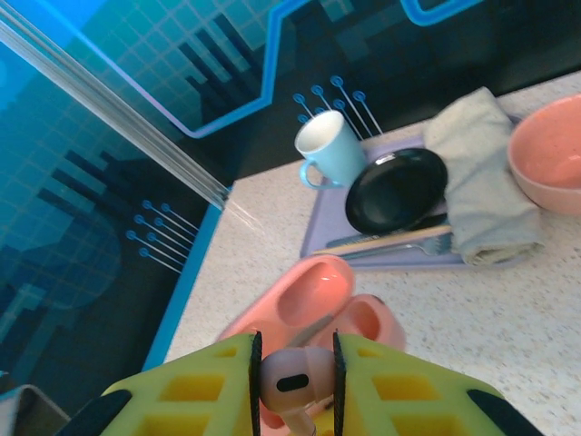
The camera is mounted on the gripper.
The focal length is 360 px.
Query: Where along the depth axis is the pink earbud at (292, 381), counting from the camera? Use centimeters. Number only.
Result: 8
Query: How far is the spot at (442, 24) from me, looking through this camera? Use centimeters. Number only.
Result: 45
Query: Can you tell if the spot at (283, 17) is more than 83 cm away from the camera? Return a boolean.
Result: false
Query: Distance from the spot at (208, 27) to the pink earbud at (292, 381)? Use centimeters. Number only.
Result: 57
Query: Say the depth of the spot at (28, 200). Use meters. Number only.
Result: 0.58
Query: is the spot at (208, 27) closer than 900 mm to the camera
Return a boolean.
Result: true
